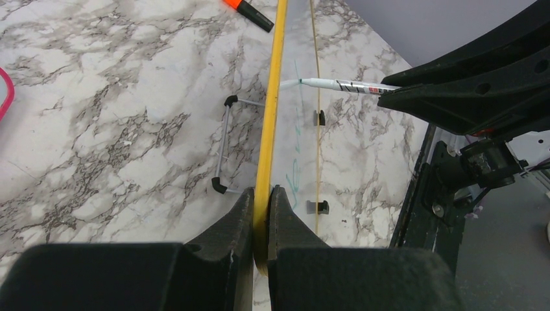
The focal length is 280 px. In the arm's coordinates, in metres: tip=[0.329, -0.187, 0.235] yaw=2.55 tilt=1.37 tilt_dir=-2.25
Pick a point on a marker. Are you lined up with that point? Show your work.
Marker: pixel (375, 89)
Where the gripper would land if lowered vertically: (194, 254)
Error right in the picture: about 0.107 m
Error up in the picture: about 0.117 m
Picture right, in the arm's axes = (cos(yaw), sin(yaw)) = (cos(2.55), sin(2.55)) = (-0.830, 0.558)
Picture up, in the arm's axes = (-sin(yaw), cos(yaw)) = (-0.558, -0.830)
Move = error right * picture right + error up * picture up = 0.107 * (-0.830, 0.558) + 0.117 * (-0.558, -0.830) = (-0.154, -0.037) m
New position = tip + move = (0.329, -0.187) + (-0.154, -0.037) = (0.175, -0.224) m
Length of the move = sqrt((-0.154)^2 + (-0.037)^2) = 0.158 m
Lined up (within 0.02 m)? 0.158 >= 0.02, so no
